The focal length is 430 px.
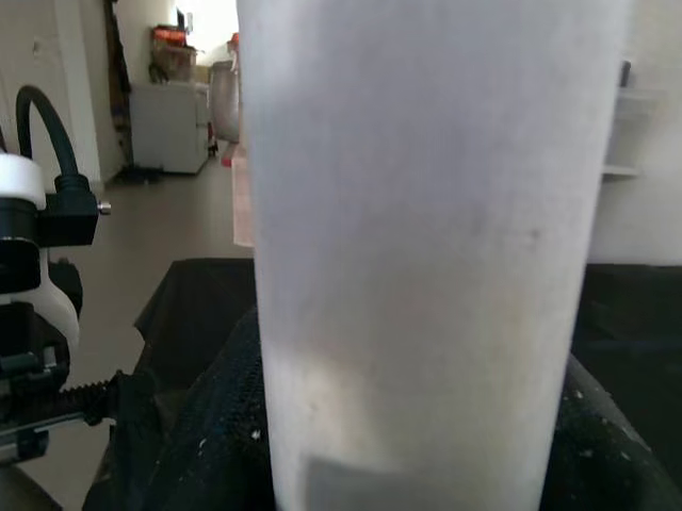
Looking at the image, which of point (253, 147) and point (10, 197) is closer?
point (253, 147)

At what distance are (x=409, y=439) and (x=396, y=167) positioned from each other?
35mm

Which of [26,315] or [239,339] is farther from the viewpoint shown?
[26,315]

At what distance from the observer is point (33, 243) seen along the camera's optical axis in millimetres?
176

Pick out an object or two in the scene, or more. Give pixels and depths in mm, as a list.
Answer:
- leg (426, 245): 54 mm

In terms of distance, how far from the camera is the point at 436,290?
0.055 metres

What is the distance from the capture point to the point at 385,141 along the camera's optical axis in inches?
2.03

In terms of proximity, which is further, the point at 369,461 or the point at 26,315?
the point at 26,315

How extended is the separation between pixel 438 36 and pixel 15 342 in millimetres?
214

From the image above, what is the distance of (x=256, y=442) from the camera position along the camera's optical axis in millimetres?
61

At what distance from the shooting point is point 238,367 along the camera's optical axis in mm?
66

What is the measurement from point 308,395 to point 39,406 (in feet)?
0.702

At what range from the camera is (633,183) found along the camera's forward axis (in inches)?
34.62

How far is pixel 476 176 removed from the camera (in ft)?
0.170

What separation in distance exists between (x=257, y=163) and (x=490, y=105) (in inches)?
1.22

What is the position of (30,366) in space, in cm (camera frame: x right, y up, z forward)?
(-13.4, -5.0, 18.5)

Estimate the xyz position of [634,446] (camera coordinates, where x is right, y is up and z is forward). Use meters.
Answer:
(0.040, -0.027, 0.059)

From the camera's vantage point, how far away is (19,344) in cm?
18.5
